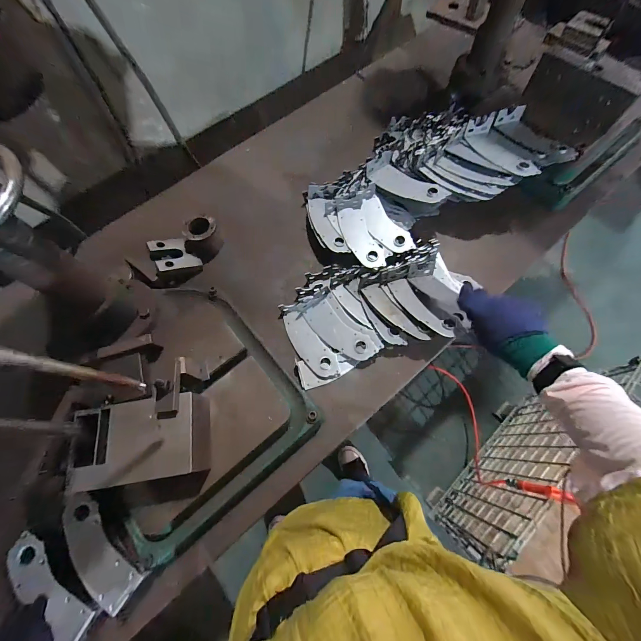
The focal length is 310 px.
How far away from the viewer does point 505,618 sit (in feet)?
0.61

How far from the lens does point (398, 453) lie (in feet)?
4.20

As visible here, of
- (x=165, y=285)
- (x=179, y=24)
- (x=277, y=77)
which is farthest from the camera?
(x=277, y=77)

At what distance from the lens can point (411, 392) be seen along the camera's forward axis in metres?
1.33

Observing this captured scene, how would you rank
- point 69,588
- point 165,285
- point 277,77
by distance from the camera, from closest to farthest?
point 69,588, point 165,285, point 277,77

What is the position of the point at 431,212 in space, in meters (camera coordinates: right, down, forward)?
(0.254, -0.247, 0.701)

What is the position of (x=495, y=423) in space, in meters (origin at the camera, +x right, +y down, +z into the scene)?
(0.689, 0.408, 1.213)

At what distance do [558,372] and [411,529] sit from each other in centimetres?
27.2

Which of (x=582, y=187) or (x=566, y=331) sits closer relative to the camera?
(x=582, y=187)

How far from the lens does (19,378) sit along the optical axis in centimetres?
72.5

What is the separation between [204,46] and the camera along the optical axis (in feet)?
3.29

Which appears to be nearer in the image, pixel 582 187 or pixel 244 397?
pixel 244 397

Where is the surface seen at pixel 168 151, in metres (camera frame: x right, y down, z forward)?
(-0.556, -0.617, 1.125)

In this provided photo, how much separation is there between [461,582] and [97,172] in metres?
1.36

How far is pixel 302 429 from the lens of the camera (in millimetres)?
557

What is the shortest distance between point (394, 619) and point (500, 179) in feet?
2.44

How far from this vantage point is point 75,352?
21.58 inches

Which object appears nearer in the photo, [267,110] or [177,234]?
[177,234]

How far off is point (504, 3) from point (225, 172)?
0.76 metres

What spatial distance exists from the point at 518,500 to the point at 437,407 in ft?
1.83

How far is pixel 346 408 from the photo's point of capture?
2.007 feet

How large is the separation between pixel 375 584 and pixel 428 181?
707mm

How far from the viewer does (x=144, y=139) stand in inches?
41.51
